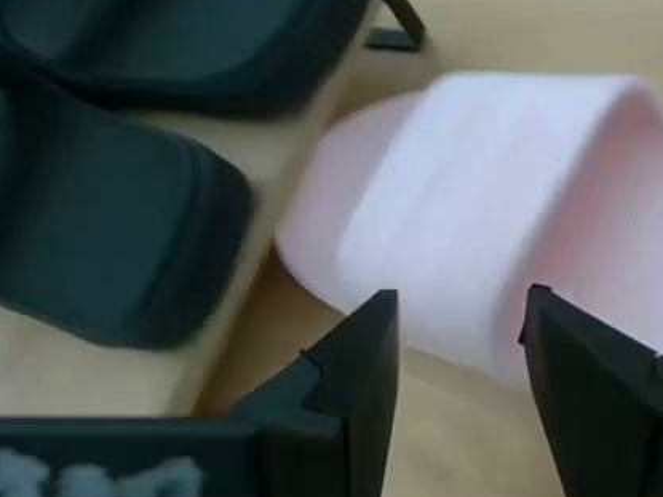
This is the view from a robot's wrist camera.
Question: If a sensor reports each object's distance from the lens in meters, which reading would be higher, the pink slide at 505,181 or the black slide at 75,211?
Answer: the black slide

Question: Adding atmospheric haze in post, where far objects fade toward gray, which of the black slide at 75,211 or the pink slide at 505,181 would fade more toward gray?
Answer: the black slide

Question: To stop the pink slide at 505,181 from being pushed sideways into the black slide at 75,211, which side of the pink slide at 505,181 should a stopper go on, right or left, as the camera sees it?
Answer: left

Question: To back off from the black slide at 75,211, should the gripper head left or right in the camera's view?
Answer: right

